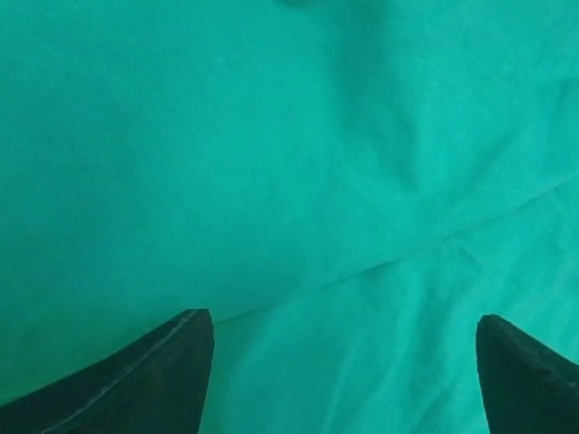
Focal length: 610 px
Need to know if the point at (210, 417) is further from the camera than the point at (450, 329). no
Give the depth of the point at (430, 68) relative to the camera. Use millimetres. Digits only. 196
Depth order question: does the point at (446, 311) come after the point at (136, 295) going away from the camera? yes
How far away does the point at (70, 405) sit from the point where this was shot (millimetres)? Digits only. 89
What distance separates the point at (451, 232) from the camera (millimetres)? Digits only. 209
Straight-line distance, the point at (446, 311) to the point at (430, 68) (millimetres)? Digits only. 86
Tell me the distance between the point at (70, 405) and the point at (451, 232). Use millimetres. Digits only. 151
